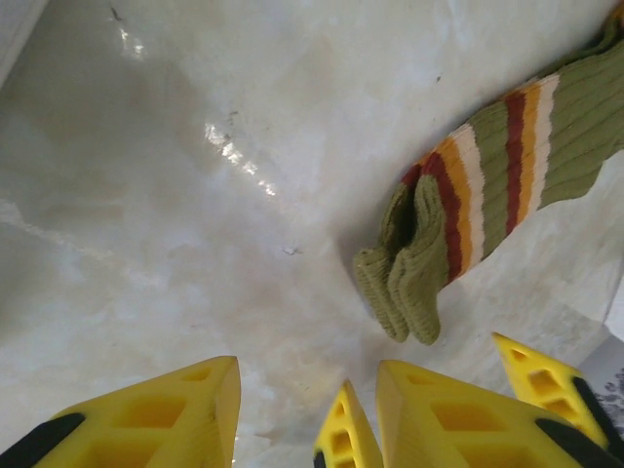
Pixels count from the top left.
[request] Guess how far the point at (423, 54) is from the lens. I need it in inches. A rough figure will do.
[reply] It's about 5 inches away.
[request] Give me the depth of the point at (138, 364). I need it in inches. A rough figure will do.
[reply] Roughly 6 inches.
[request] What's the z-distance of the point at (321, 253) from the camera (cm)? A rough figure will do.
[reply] 16 centimetres from the camera.
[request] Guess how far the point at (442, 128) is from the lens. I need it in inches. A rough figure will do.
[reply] About 6 inches.
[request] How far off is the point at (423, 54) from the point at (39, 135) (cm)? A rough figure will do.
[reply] Roughly 12 centimetres in a straight line.
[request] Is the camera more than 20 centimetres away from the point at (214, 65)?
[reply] No
